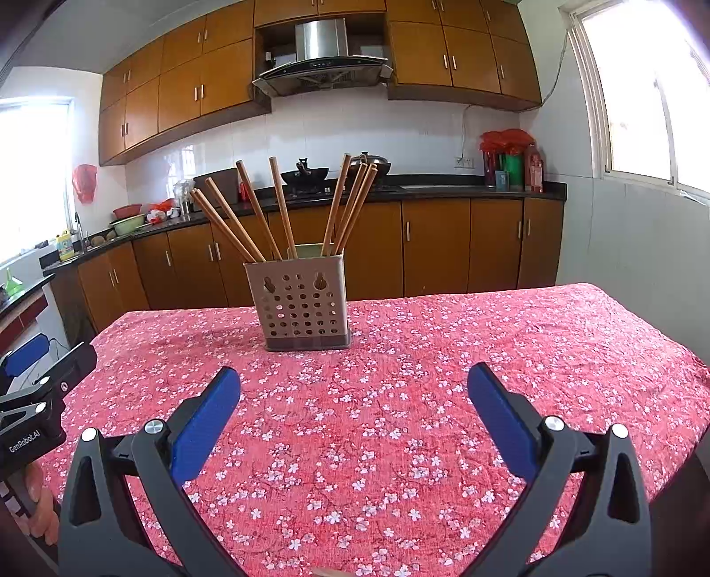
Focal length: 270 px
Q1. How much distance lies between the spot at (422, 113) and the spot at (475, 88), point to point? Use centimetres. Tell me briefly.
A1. The distance is about 49 centimeters.

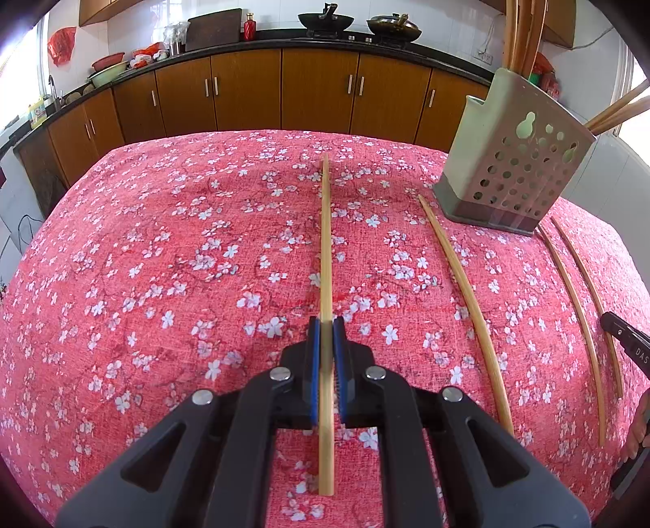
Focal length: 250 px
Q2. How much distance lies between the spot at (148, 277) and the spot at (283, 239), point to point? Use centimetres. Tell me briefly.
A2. The distance is about 10 centimeters.

